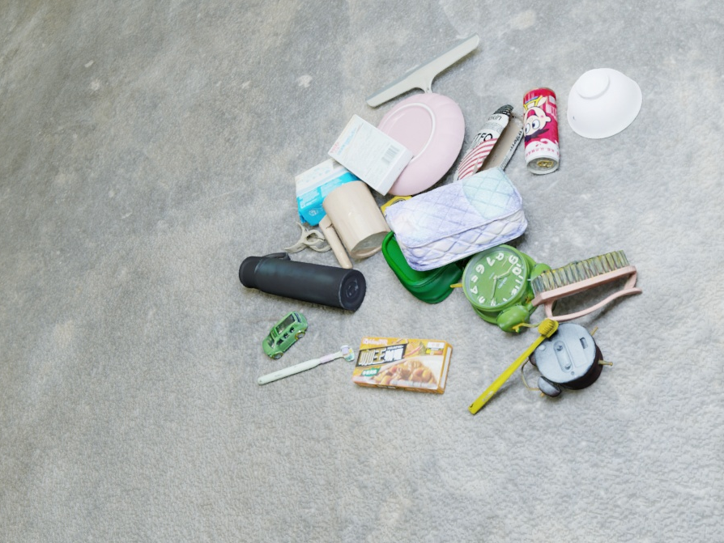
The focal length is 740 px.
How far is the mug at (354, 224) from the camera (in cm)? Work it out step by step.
Opposite edges: (334, 188), (370, 256)
Physical size across the view: about 12.9 cm
Apparent size = sqrt((370 - 334)^2 + (256 - 188)^2) = 77 px
Depth = focal length * physical size / apparent size = 740 * 12.9 / 77 = 124.0 cm
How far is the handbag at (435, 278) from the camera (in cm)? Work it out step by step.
Opposite edges: (381, 247), (461, 276)
Physical size across the view: about 13.4 cm
Apparent size = sqrt((461 - 381)^2 + (276 - 247)^2) = 85 px
Depth = focal length * physical size / apparent size = 740 * 13.4 / 85 = 116.7 cm
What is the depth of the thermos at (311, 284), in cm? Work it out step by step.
Opposite edges: (240, 267), (365, 293)
Physical size across the view: about 22.0 cm
Apparent size = sqrt((365 - 240)^2 + (293 - 267)^2) = 128 px
Depth = focal length * physical size / apparent size = 740 * 22.0 / 128 = 127.2 cm
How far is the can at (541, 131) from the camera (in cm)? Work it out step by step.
Opposite edges: (538, 88), (543, 174)
Physical size across the view: about 13.5 cm
Apparent size = sqrt((543 - 538)^2 + (174 - 88)^2) = 86 px
Depth = focal length * physical size / apparent size = 740 * 13.5 / 86 = 116.2 cm
